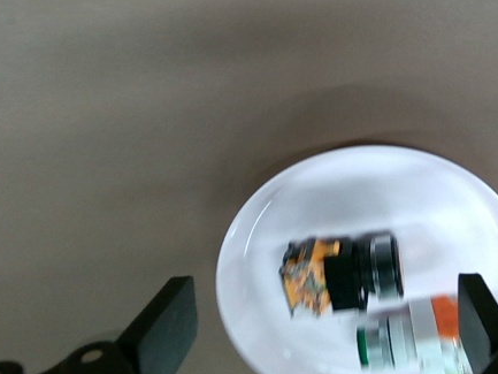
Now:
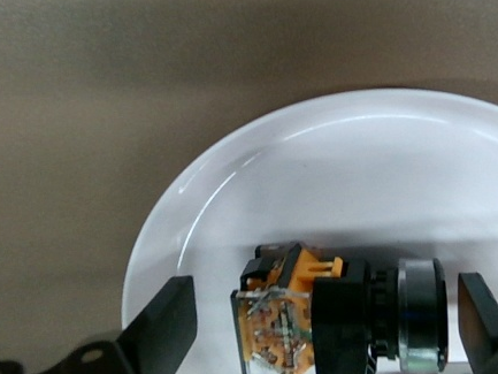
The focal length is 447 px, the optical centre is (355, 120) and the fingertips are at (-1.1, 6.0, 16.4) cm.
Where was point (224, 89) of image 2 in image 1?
[259, 153]
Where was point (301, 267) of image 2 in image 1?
[316, 251]
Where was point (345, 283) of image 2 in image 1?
[341, 256]
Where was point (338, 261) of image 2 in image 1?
[337, 244]
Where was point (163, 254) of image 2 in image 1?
[234, 255]
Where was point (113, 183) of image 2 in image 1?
[198, 219]
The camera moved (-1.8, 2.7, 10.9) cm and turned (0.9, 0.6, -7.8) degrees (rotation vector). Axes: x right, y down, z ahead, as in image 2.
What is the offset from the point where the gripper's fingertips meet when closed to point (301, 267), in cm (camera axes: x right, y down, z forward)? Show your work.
Match in image 1: (316, 251)
Lens distortion: small
Corrected for the turn = (316, 251) rotated by (-0.9, -0.6, 7.8) degrees = (293, 252)
Shift in y = 252 - 267 = -15 px
Pixels from centre = 252 - 120 = 132 px
Depth = (focal length * move down - pixels from centre * move ahead) / shift = (447 * 2.7 - 132 * 10.9) / (-15) = (1206.9 - 1438.8) / (-15) = -231.9 / (-15) = 15.5 cm
Right of the camera = (x - centre x) * depth / focal length = (301 - 355) * 15.5 / 447 = -1.9 cm
Down from the camera = (y - centre y) * depth / focal length = (267 - 120) * 15.5 / 447 = 5.1 cm
Offset = (right, down, depth) - fingertips = (-1.9, 5.1, 15.5) - (-1.1, 6.0, 16.4) = (-0.8, -0.9, -0.9) cm
Between the fingers? maybe
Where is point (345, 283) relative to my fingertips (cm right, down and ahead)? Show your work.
Match in image 1: (341, 256)
Lens distortion: small
Corrected for the turn = (341, 256) rotated by (-0.9, -0.6, 7.8) degrees = (317, 260)
Shift in x = 317 - 345 = -28 px
Pixels from centre = 317 - 355 = -38 px
Depth = (focal length * move right - pixels from centre * move ahead) / shift = (447 * (-1.8) - (-38) * 10.9) / (-28) = (-804.6 - (-414.2)) / (-28) = -390.4 / (-28) = 13.9 cm
Right of the camera = (x - centre x) * depth / focal length = (345 - 355) * 13.9 / 447 = -0.3 cm
Down from the camera = (y - centre y) * depth / focal length = (283 - 120) * 13.9 / 447 = 5.1 cm
Offset = (right, down, depth) - fingertips = (-0.3, 5.1, 13.9) - (-1.1, 6.0, 16.4) = (0.8, -0.9, -2.5) cm
Between the fingers? maybe
